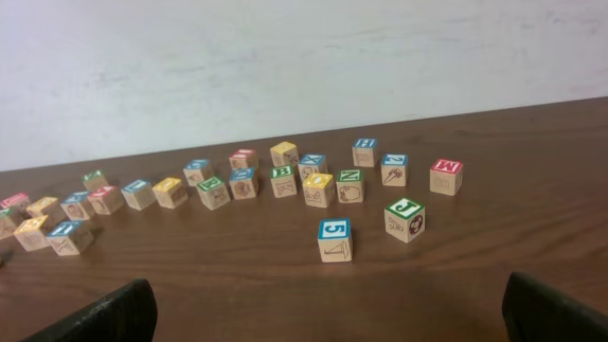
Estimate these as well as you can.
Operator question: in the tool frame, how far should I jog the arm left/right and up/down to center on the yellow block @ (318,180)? left by 0.8 cm / down by 9.7 cm
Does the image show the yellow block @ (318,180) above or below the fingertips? above
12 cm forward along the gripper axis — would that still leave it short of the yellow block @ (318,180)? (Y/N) Y
